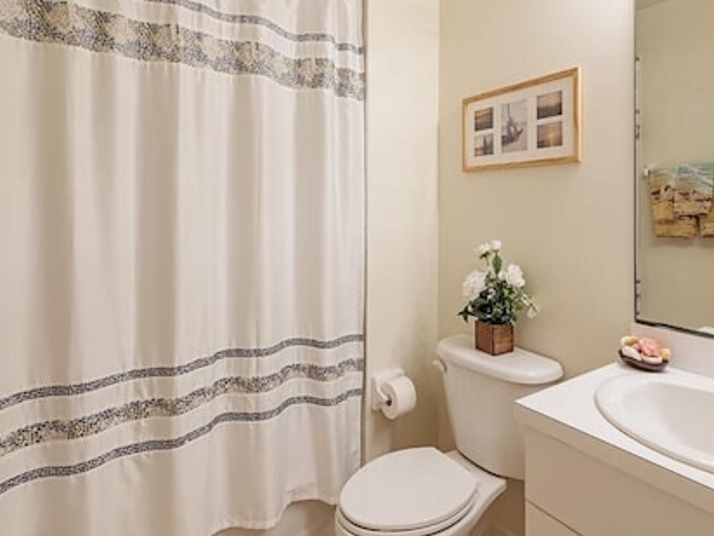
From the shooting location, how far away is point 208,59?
1.23 meters

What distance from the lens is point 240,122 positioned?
4.34 ft

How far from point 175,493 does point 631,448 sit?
3.84 ft

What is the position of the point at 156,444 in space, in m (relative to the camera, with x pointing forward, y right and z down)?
(1.31, -0.55, 0.47)

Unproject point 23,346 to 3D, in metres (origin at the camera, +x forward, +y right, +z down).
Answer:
(1.12, -0.79, 0.17)

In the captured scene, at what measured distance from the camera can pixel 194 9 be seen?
47.3 inches

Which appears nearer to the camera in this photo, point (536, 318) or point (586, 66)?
point (586, 66)

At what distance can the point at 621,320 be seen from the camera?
47.2 inches

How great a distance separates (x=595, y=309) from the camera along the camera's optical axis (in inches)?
49.4

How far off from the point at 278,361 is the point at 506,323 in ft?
2.46

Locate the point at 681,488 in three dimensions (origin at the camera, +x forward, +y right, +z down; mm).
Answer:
(690, 510, 334)

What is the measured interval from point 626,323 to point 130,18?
1.61m

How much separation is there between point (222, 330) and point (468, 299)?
79 centimetres

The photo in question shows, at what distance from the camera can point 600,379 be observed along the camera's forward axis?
1.06 m

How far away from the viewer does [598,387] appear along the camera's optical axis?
994 millimetres

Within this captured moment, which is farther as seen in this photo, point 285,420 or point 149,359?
point 285,420

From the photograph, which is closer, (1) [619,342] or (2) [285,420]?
(1) [619,342]

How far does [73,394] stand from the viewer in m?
1.18

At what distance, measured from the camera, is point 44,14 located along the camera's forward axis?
3.39ft

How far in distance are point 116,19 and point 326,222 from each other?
821 mm

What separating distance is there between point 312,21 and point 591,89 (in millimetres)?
946
